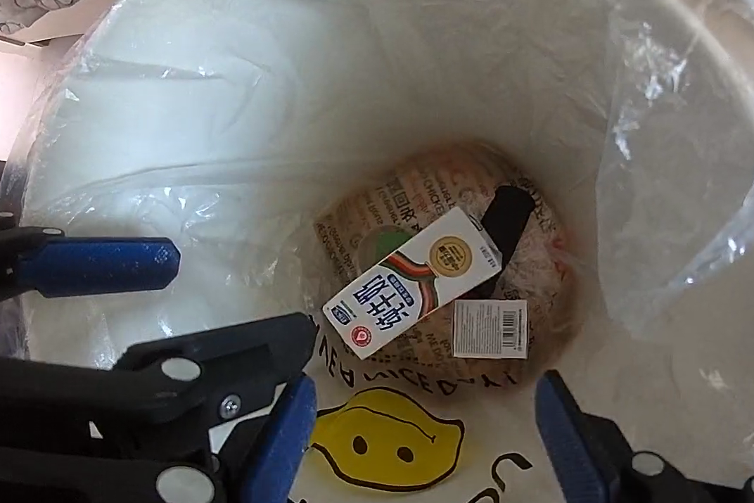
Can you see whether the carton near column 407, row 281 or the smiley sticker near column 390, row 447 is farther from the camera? the carton
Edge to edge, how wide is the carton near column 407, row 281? 0.046 metres
